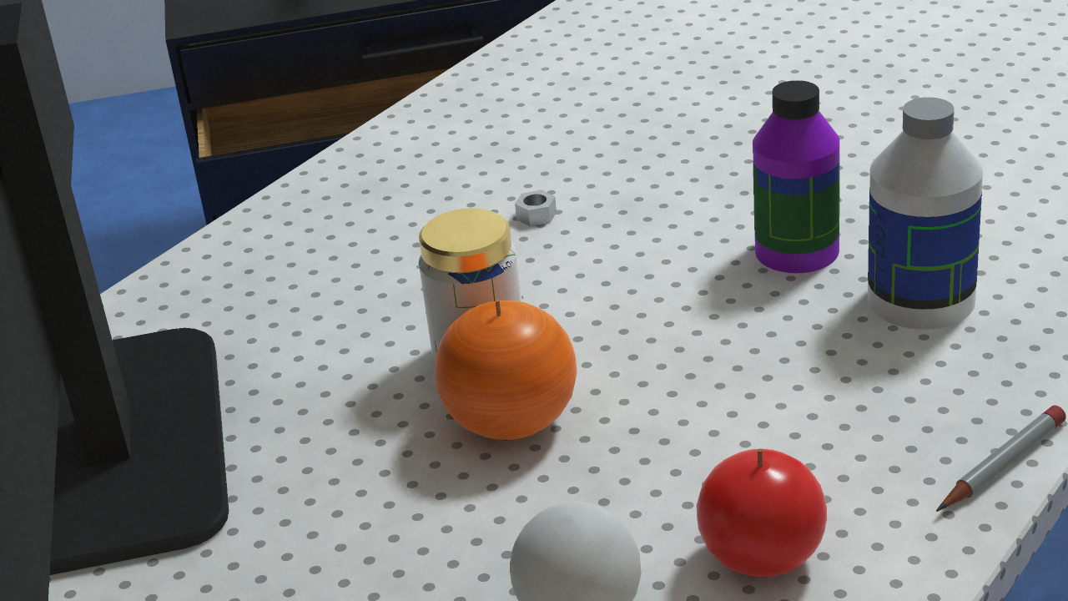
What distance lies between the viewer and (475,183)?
1302 millimetres

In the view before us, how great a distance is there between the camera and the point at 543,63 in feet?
4.811

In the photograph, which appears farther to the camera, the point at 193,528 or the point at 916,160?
the point at 916,160

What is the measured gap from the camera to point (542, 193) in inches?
49.29

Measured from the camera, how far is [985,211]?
3.945ft

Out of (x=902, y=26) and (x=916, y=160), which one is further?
(x=902, y=26)

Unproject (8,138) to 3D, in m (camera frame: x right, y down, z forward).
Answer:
(-0.276, -0.085, 0.914)

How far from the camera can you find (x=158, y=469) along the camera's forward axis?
1023 millimetres

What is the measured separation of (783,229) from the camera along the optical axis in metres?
1.143

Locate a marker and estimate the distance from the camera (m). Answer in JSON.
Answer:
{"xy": [1005, 456], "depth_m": 0.964}

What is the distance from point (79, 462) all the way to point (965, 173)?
21.95 inches

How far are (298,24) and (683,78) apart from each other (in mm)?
1042

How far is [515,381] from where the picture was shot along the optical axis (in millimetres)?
986

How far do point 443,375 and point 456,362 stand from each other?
1.4 cm

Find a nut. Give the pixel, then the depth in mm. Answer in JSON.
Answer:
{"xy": [536, 208], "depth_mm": 1235}

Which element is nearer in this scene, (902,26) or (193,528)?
(193,528)

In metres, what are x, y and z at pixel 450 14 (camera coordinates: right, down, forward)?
(-0.114, -0.388, 2.365)

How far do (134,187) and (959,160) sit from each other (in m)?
2.206

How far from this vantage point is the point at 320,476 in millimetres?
1021
